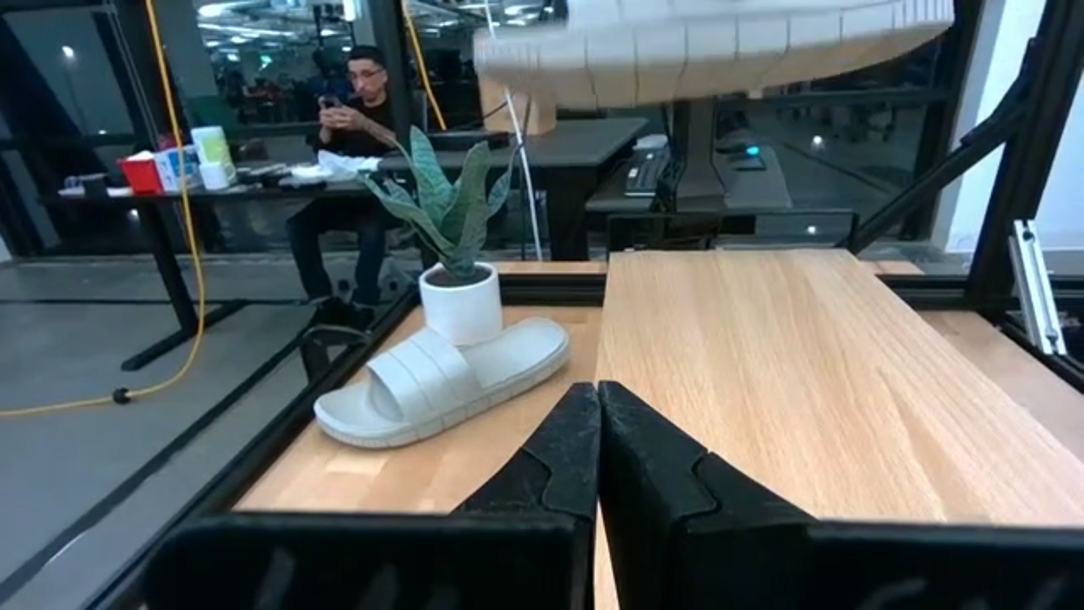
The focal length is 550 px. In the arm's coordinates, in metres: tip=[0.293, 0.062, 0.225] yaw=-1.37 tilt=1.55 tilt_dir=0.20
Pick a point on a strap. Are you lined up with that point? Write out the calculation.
Strap: at (424, 373)
Going straight down, the gripper lands: below the picture
Error right in the picture ≈ -0.133 m
Error up in the picture ≈ 0.349 m
Picture right, in the arm's axes = (cos(yaw), sin(yaw)) = (cos(-1.37), sin(-1.37)) = (0.199, -0.980)
Picture up, in the arm's axes = (-sin(yaw), cos(yaw)) = (0.980, 0.199)
Move = error right × picture right + error up × picture up = -0.133 × (0.199, -0.980) + 0.349 × (0.980, 0.199) = (0.316, 0.200) m
Target = tip + move = (0.293, 0.062) + (0.316, 0.200) = (0.609, 0.262) m
Length of the move = √(0.316² + 0.200²) = 0.374 m
Lined up (within 0.02 m)? 0.374 ≥ 0.02, so no
